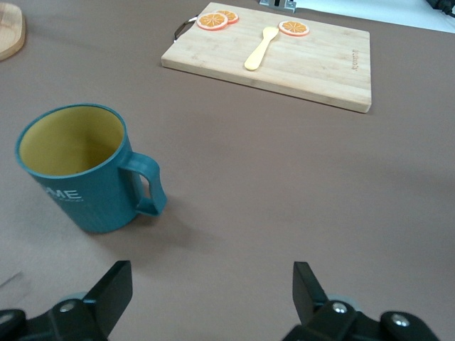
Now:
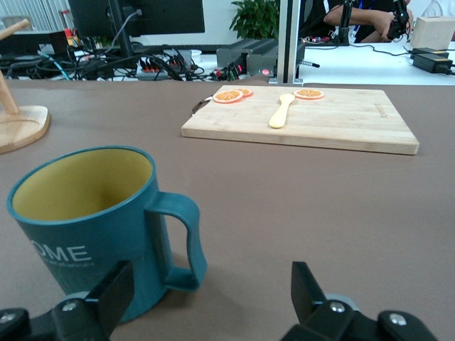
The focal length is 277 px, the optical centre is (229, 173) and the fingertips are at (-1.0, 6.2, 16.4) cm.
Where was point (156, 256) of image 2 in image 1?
[128, 193]
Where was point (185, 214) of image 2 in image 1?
[147, 172]
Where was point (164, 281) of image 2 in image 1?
[135, 208]
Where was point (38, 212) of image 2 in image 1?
[40, 162]
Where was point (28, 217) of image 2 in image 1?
[34, 170]
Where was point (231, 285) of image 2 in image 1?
[185, 213]
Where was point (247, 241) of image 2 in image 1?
[202, 180]
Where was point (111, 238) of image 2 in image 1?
[95, 186]
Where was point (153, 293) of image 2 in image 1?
[127, 215]
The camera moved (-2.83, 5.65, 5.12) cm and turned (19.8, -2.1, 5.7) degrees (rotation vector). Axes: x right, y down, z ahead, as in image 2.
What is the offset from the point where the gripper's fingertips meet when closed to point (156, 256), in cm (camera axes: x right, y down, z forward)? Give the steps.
In image 1: (128, 193)
Lens distortion: small
Corrected for the turn = (128, 193) rotated by (-19.8, 2.1, -5.7) degrees = (138, 306)
Disparity in y = 306 - 256 = 50 px
Pixels from centre = 306 - 173 = 133 px
Depth = (focal length * move down - pixels from centre * move ahead) / disparity = (277 * 5.65 - 133 * 5.12) / 50 = (1565.05 - 680.96) / 50 = 884.09 / 50 = 17.7 cm
Right of the camera = (x - centre x) * depth / focal length = (156 - 229) * 17.7 / 277 = -4.7 cm
Down from the camera = (y - centre y) * depth / focal length = (256 - 173) * 17.7 / 277 = 5.3 cm
From the fingertips = (right, down, depth) - fingertips = (-4.7, 5.3, 17.7) - (-1.0, 6.2, 16.4) = (-3.7, -0.9, 1.3) cm
Is that point where the fingertips would close? maybe
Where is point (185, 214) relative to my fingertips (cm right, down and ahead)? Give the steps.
In image 1: (147, 172)
Lens distortion: small
Corrected for the turn = (147, 172) rotated by (-19.8, 2.1, -5.7) degrees = (158, 279)
Disparity in y = 279 - 214 = 65 px
Pixels from centre = 279 - 173 = 106 px
Depth = (focal length * move down - pixels from centre * move ahead) / disparity = (277 * 5.65 - 106 * 5.12) / 65 = (1565.05 - 542.72) / 65 = 1022.33 / 65 = 15.7 cm
Right of the camera = (x - centre x) * depth / focal length = (185 - 229) * 15.7 / 277 = -2.5 cm
Down from the camera = (y - centre y) * depth / focal length = (214 - 173) * 15.7 / 277 = 2.3 cm
From the fingertips = (right, down, depth) - fingertips = (-2.5, 2.3, 15.7) - (-1.0, 6.2, 16.4) = (-1.5, -3.9, -0.7) cm
Is that point where the fingertips would close? no
